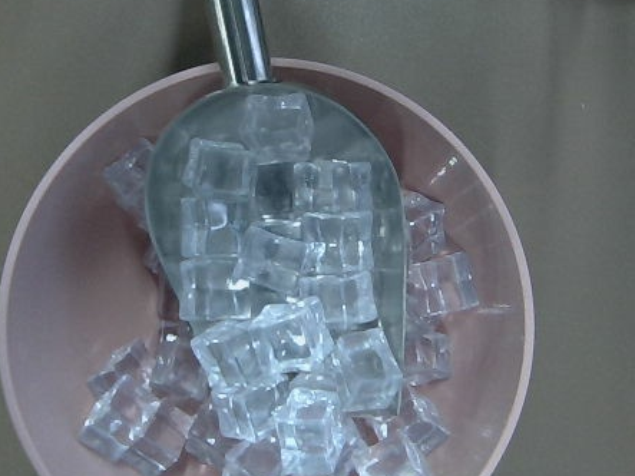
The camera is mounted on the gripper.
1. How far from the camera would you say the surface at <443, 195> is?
It's about 11.3 inches away.
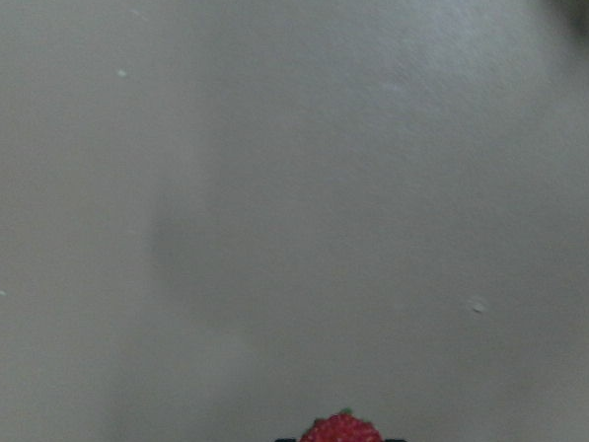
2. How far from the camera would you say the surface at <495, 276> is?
It's about 7.8 inches away.
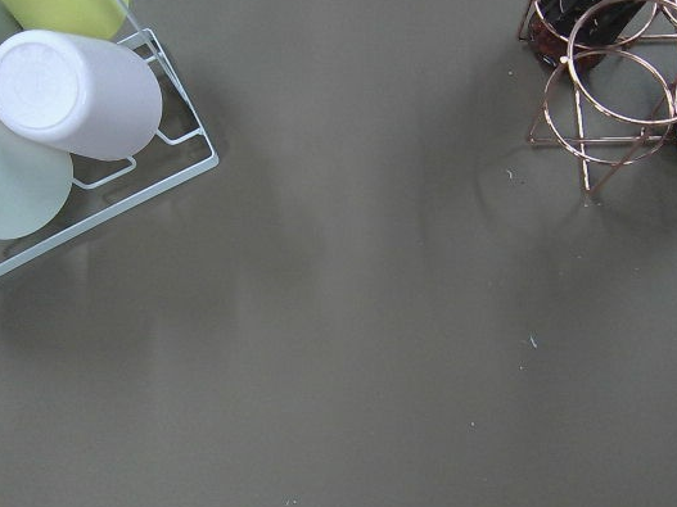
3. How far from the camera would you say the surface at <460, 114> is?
It's about 18.3 inches away.
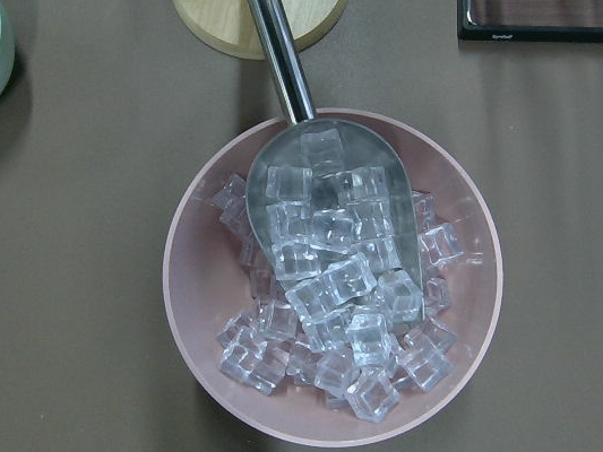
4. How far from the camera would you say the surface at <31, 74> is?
It's about 17.1 inches away.
